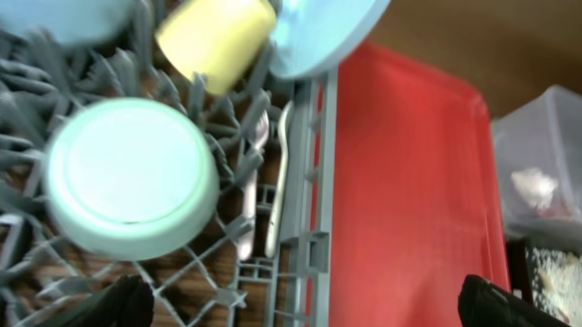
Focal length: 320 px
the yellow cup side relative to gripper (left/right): left
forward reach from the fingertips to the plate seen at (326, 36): 23.1 centimeters
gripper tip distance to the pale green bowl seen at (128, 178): 15.6 centimeters
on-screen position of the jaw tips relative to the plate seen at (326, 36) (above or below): below
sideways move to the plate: 1.7 centimeters to the right
